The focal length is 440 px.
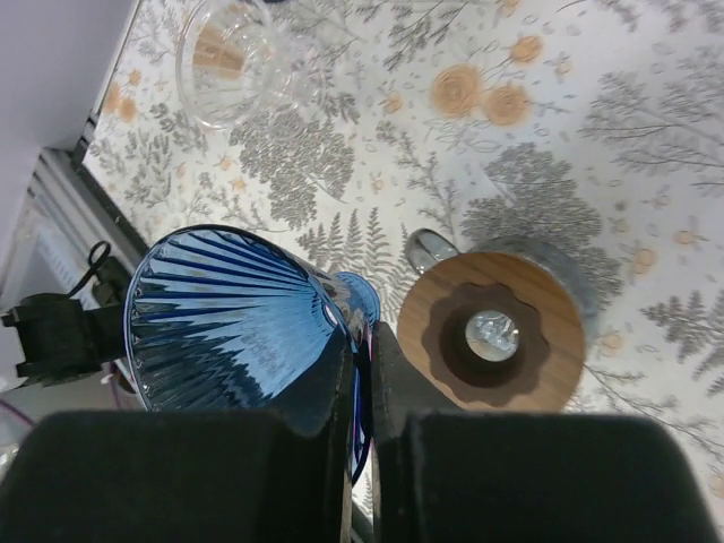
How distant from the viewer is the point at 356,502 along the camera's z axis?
1.346 feet

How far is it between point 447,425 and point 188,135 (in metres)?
0.516

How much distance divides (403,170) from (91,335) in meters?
0.356

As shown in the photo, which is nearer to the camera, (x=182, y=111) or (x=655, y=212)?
(x=655, y=212)

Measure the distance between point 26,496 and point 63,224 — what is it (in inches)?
27.94

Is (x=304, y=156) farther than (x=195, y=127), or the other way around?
(x=195, y=127)

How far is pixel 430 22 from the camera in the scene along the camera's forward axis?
0.341 m

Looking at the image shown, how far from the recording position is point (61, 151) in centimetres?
62.9

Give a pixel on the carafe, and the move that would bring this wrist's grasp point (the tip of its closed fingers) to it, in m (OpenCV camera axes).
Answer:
(494, 337), offset (0.076, 0.016, 0.106)

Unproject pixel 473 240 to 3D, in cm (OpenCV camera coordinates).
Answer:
(8.2, -2.8, 34.0)

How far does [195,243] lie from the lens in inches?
5.71

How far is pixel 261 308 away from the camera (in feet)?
0.589

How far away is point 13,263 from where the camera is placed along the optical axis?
688mm

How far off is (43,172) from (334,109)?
0.494 m

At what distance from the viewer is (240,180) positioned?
0.448 metres

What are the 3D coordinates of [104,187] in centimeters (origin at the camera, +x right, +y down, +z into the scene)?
(-33.4, -11.4, 56.1)

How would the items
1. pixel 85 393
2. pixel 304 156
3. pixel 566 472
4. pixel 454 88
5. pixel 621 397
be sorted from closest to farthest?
pixel 566 472 → pixel 621 397 → pixel 454 88 → pixel 304 156 → pixel 85 393

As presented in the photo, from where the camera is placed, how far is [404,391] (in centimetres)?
8.6
